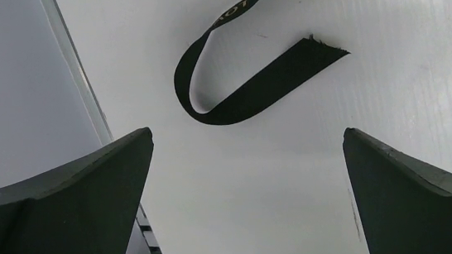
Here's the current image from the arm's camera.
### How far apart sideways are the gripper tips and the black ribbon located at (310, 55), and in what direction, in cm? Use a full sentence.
Centering the tool tip on the black ribbon located at (310, 55) calls for a sideways translation of 4.1 centimeters right.

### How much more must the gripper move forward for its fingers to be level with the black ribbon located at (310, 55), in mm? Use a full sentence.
In the gripper's forward direction, the gap from the tips to the black ribbon located at (310, 55) measures 77 millimeters.

